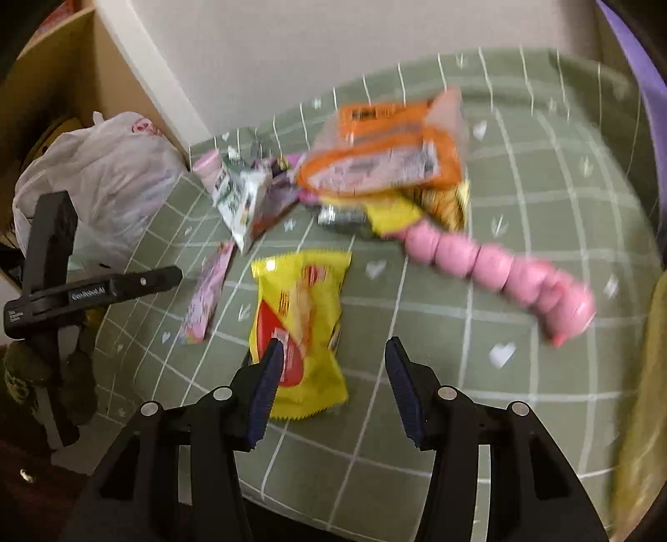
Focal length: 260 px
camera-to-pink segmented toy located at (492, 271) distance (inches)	5.1
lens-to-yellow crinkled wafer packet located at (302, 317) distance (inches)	6.3
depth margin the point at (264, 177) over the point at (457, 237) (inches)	2.5
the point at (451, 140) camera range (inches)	5.6
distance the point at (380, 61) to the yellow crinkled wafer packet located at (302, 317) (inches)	11.4
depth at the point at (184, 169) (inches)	13.9
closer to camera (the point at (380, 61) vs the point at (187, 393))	point at (187, 393)
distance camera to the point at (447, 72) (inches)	6.9
